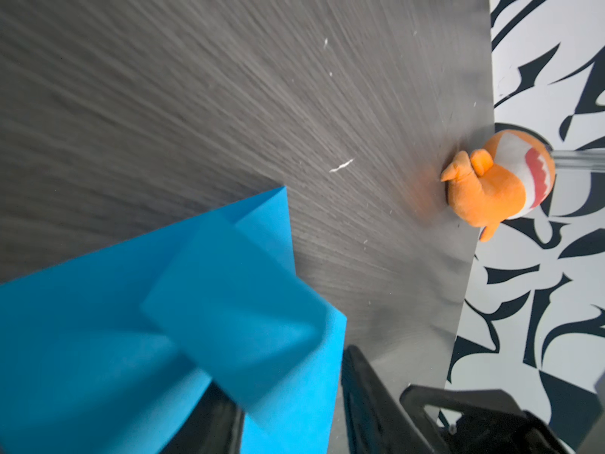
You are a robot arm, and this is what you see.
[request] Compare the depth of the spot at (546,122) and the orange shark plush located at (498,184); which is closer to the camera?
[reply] Of the spot at (546,122) and the orange shark plush located at (498,184), the lower depth value goes to the orange shark plush located at (498,184).
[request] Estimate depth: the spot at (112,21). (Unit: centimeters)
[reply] The spot at (112,21) has a depth from the camera of 5.8 cm.
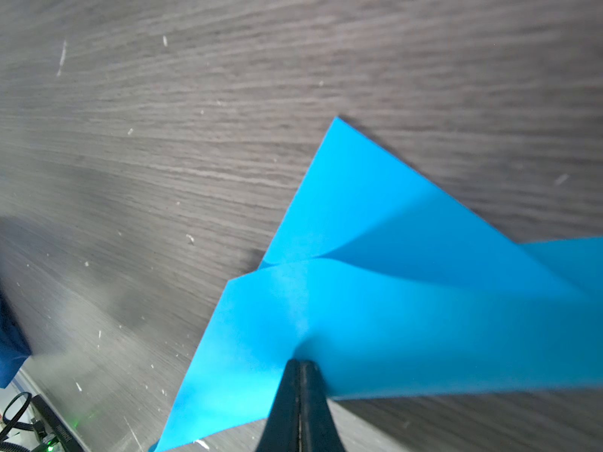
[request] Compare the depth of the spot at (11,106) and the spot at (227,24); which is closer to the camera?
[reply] Of the spot at (11,106) and the spot at (227,24), the lower depth value goes to the spot at (227,24).
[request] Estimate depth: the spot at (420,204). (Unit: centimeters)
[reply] The spot at (420,204) has a depth from the camera of 6.2 cm.
